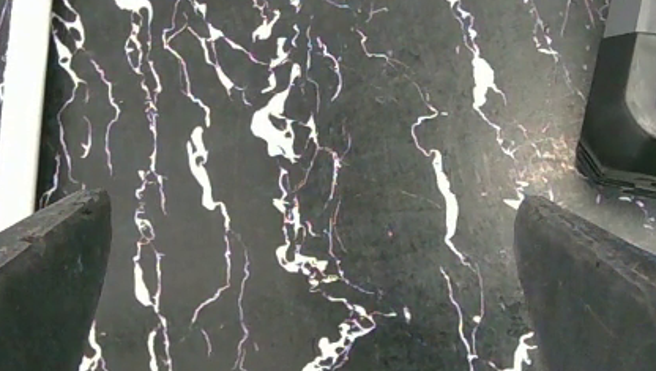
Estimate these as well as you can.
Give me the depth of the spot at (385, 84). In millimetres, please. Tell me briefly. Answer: I'd say 390 millimeters.
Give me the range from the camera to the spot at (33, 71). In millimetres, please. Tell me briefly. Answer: That's 449 millimeters.
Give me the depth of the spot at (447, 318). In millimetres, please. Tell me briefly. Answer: The spot at (447, 318) sits about 371 millimeters away.
